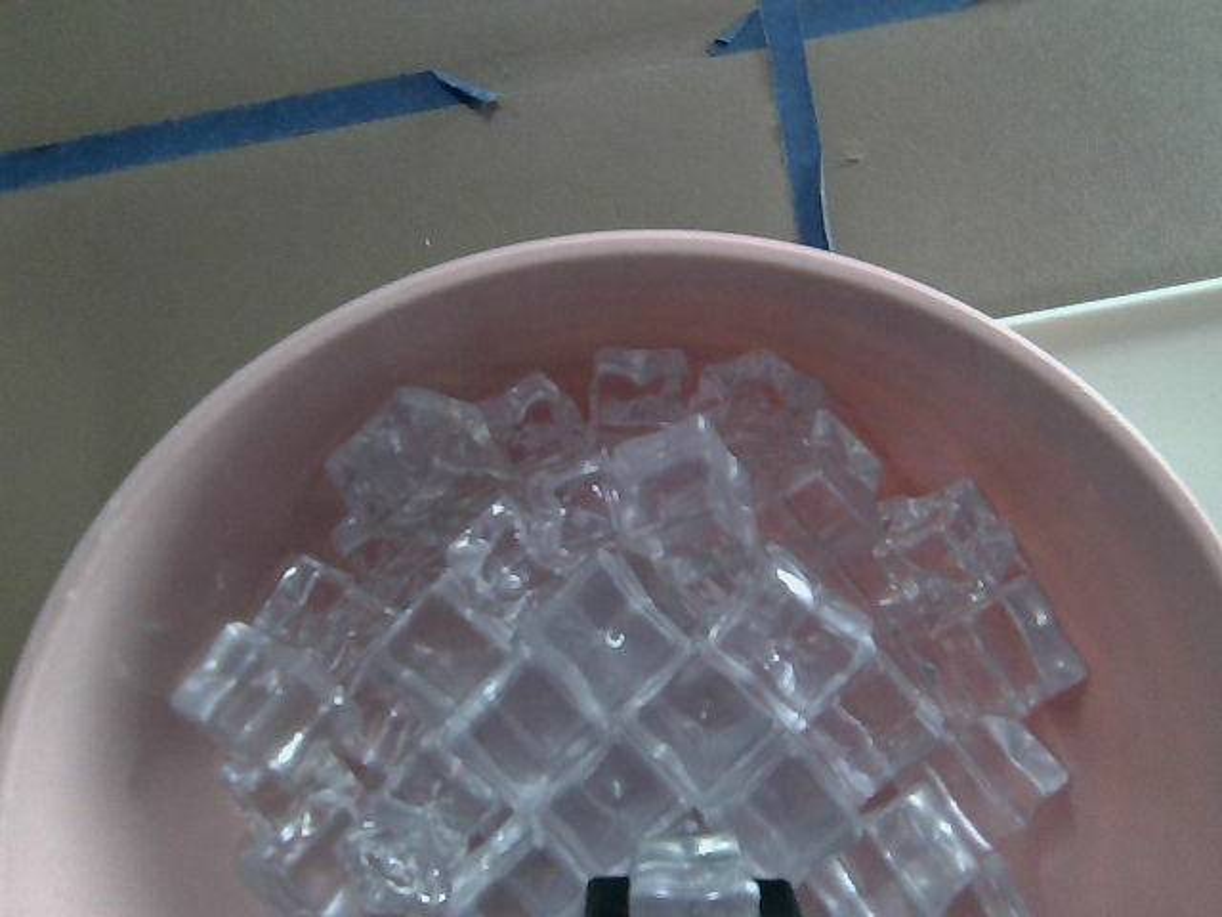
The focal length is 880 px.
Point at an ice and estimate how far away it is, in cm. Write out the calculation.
Location: (684, 874)
Edge pixels: (631, 874), (749, 874)
Span in the image = 749 - 631 = 118 px
True span ≈ 1.9 cm
Depth = focal length · true span / span in the image = 880 · 1.9 / 118 = 14.2 cm
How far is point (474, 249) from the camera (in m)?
0.229
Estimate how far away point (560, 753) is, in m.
0.166
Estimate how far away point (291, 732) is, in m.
0.171
